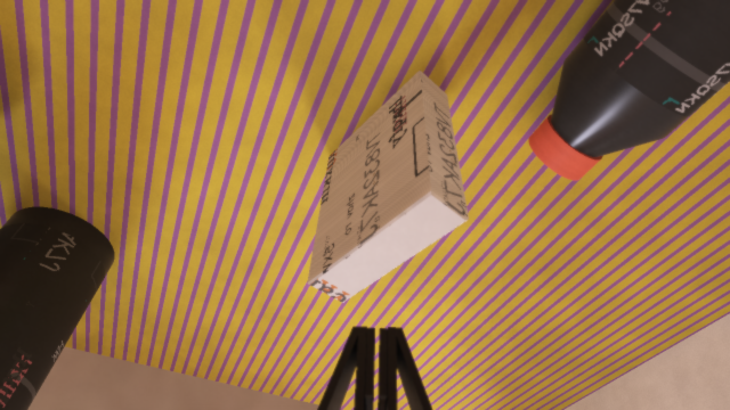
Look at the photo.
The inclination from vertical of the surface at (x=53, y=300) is 0°.
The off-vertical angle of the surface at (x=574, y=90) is 18°.
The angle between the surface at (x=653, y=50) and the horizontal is 39°.
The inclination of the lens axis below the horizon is 48°.
